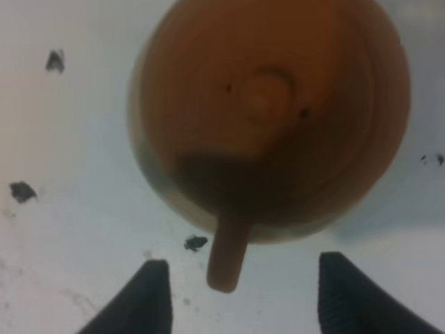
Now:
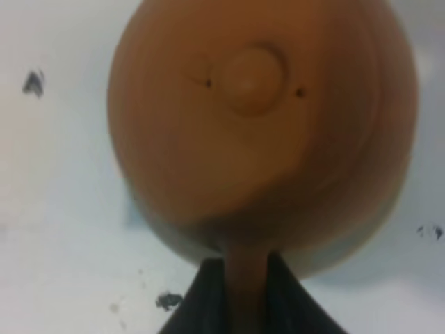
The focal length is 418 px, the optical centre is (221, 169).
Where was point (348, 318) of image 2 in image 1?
[360, 245]
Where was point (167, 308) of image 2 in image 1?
[195, 250]
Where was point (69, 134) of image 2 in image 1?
[92, 103]
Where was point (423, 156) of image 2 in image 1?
[420, 88]
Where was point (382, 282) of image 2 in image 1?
[389, 210]
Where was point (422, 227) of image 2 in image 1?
[425, 156]
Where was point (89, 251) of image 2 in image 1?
[121, 206]
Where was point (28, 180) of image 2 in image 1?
[61, 148]
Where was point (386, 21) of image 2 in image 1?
out of view
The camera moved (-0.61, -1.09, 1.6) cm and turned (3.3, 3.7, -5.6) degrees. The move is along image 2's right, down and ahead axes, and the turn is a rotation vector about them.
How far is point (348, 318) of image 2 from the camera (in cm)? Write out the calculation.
In image 1: (360, 245)
Lens distortion: small
Corrected for the turn = (360, 245) rotated by (-3.3, -3.7, 5.6) degrees = (323, 280)
Disparity in y = 280 - 318 = -38 px
Pixels from centre = 280 - 169 = 111 px
Depth = (focal length * move down - pixels from centre * move ahead) / disparity = (418 * (-1.09) - 111 * 1.6) / (-38) = (-455.62 - 177.6) / (-38) = -633.22 / (-38) = 16.7 cm
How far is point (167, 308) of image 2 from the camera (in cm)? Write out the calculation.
In image 1: (195, 250)
Lens distortion: small
Corrected for the turn = (195, 250) rotated by (-3.3, -3.7, 5.6) degrees = (158, 272)
Disparity in y = 272 - 308 = -36 px
Pixels from centre = 272 - 169 = 103 px
Depth = (focal length * move down - pixels from centre * move ahead) / disparity = (418 * (-1.09) - 103 * 1.6) / (-36) = (-455.62 - 164.8) / (-36) = -620.42 / (-36) = 17.2 cm
